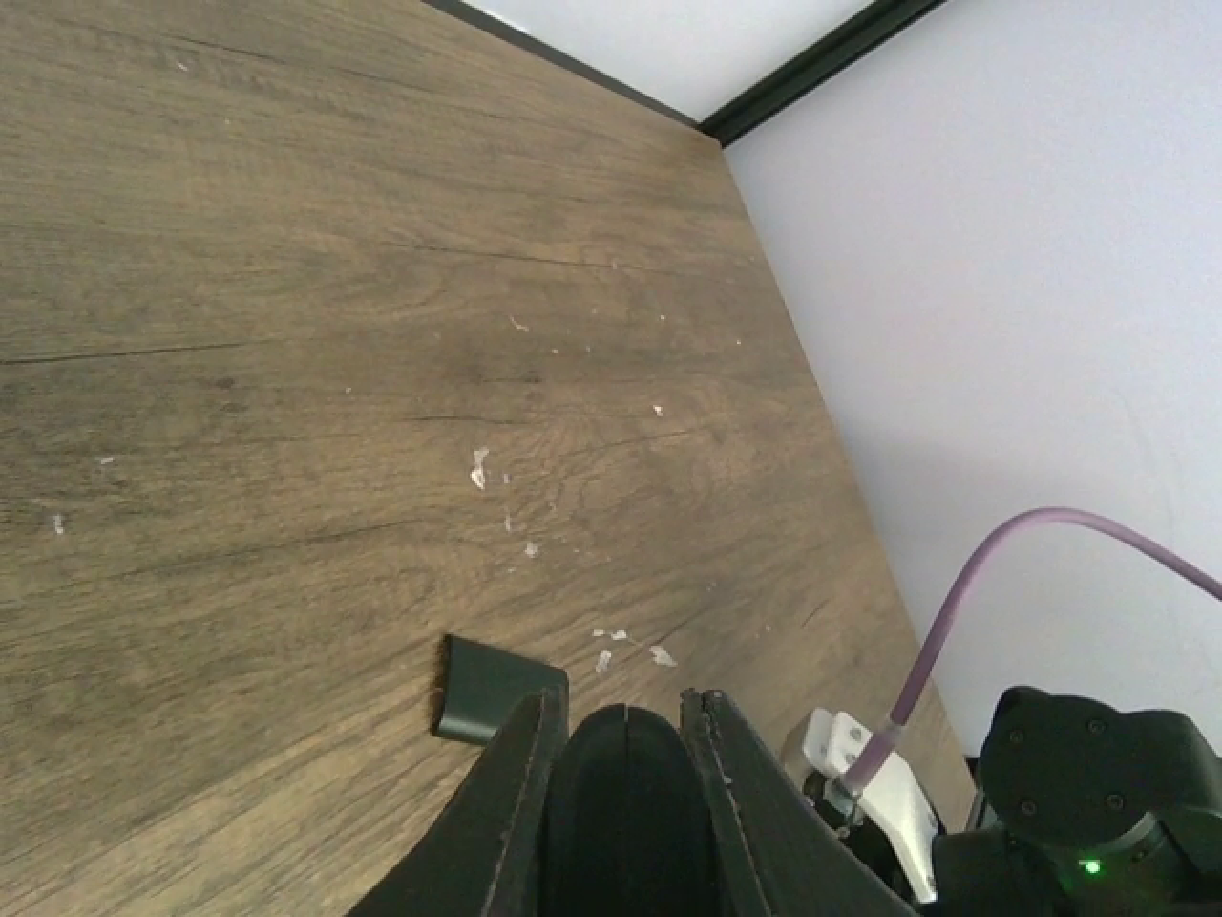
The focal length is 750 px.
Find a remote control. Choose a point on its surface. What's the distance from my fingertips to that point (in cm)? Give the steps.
Where the fingertips would meet: at (623, 737), depth ≈ 9.5 cm
Remote control: at (621, 812), depth ≈ 6.6 cm
Ahead = object depth - fingertip depth = 6.6 - 9.5 = -2.9 cm
Right of the fingertips ≈ 0.0 cm
Down from the fingertips ≈ -0.4 cm
Total distance = sqrt(ahead^2 + right^2 + down^2) = sqrt((-2.9)^2 + 0.0^2 + (-0.4)^2) = 2.9 cm
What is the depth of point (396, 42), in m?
0.411
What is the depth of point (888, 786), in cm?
33.0
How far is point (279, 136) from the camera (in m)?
0.323
